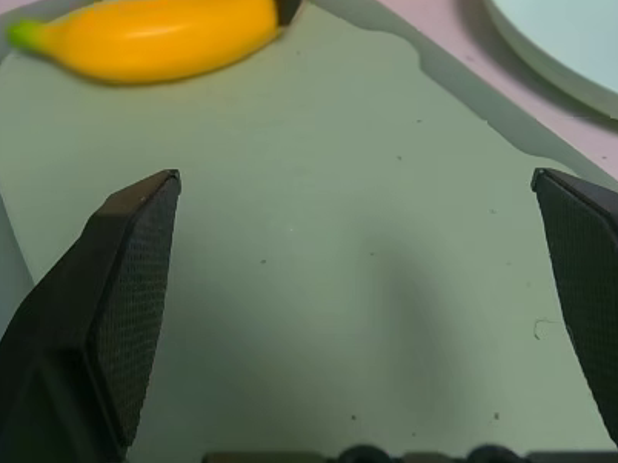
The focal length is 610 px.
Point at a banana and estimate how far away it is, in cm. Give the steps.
Position in the image: (197, 28)
Edge pixels: (58, 62), (274, 1)
Size in the image = sqrt((274 - 58)^2 + (62 - 1)^2) = 224 px
Actual size: about 9.4 cm
Distance from the camera = focal length * actual size / size in the image = 610 * 9.4 / 224 = 25.6 cm
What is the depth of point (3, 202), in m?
0.208
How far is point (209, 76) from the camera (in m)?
0.262
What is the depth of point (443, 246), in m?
0.210
